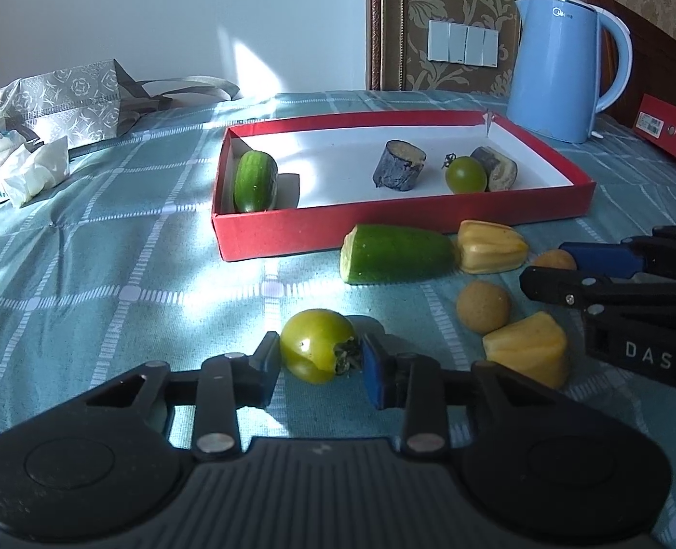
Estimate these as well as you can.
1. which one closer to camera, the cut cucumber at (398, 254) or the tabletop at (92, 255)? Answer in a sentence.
Of the cut cucumber at (398, 254) and the tabletop at (92, 255), the camera is closer to the cut cucumber.
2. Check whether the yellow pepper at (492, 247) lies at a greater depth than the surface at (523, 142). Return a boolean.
False
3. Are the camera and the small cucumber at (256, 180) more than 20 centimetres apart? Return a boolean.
True
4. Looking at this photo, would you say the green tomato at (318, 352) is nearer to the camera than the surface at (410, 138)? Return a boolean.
True
